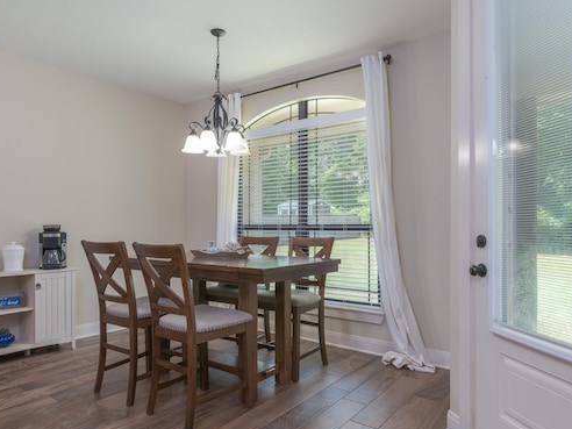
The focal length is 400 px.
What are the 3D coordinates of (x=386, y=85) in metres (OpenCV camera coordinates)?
(0.86, -1.11, 3.53)

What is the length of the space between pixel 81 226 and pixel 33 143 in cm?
90

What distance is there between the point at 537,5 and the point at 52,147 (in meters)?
3.91

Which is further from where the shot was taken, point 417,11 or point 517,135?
point 417,11

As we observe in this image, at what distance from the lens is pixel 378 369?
3.14 metres

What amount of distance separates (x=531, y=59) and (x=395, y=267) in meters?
1.99

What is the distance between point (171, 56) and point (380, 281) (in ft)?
9.11

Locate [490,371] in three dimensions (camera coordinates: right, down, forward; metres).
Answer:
(0.94, 0.73, 1.87)

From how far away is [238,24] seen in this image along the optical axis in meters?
3.15

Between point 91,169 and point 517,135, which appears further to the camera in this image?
point 91,169

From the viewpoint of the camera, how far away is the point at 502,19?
1888 mm

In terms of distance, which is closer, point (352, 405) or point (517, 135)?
point (517, 135)

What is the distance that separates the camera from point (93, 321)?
160 inches

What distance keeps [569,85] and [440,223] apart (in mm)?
1873

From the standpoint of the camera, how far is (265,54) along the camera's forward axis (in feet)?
12.1

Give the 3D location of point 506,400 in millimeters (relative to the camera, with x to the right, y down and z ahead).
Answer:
(961, 816, 1772)

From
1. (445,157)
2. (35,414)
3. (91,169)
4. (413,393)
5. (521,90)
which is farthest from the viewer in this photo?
(91,169)

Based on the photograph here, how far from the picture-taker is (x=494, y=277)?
186 cm

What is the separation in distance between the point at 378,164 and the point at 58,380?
3016mm

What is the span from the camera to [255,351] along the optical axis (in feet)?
7.92

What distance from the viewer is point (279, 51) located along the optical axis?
3646 mm

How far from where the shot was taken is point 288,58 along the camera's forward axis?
3.80m

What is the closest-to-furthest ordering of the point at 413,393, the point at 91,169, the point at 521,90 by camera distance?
the point at 521,90 → the point at 413,393 → the point at 91,169
